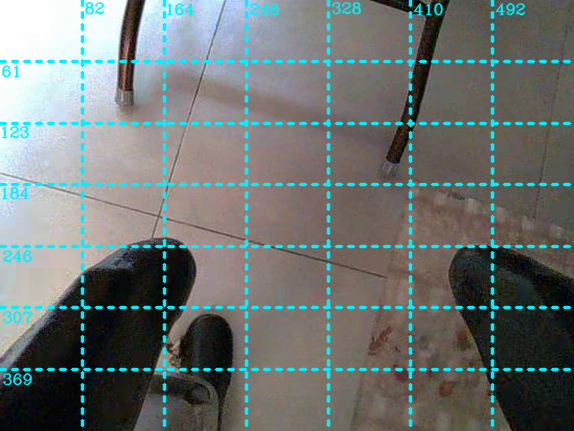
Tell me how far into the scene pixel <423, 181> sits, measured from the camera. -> 66.7 centimetres.
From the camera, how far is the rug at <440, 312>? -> 65.2 centimetres.
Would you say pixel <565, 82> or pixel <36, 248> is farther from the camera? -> Pixel <565, 82>.
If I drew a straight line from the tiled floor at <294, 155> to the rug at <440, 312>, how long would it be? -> 33.0 centimetres.
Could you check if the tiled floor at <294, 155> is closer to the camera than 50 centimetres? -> Nope.
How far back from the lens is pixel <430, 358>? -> 64.2 centimetres.
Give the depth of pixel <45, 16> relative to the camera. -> 62.6 centimetres.
